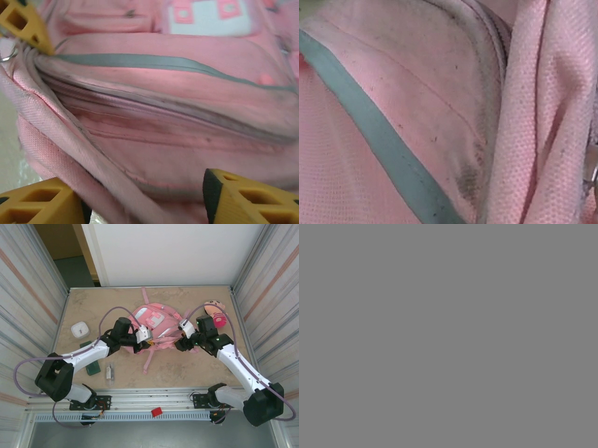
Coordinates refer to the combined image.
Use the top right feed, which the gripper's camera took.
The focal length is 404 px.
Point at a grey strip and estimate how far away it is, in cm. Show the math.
Pixel: (381, 143)
Edge pixels: (372, 150), (395, 132)
Size in the image = sqrt((395 - 372)^2 + (150 - 132)^2) = 29 px
True size ≈ 1.2 cm
Distance from the camera = focal length * true size / size in the image = 404 * 1.2 / 29 = 16.7 cm
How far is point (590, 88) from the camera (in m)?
0.079
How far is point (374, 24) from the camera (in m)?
0.183
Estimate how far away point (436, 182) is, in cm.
14.5
